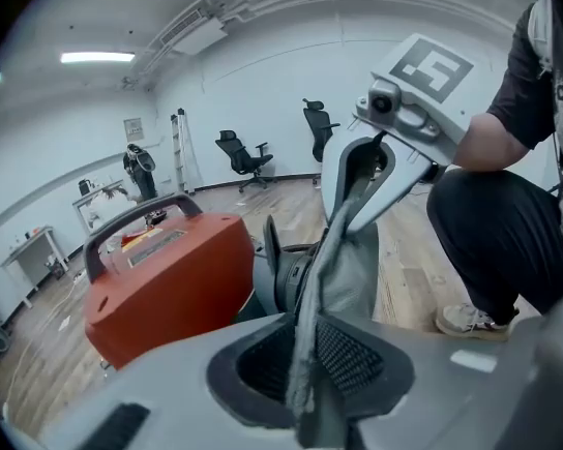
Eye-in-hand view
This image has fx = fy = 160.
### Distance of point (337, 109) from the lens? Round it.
The camera is 201 centimetres from point (337, 109).

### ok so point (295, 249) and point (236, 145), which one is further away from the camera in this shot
Point (236, 145) is the farther one.

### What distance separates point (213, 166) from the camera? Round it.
Around 337 centimetres.

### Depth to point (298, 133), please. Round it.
Estimated at 242 centimetres.

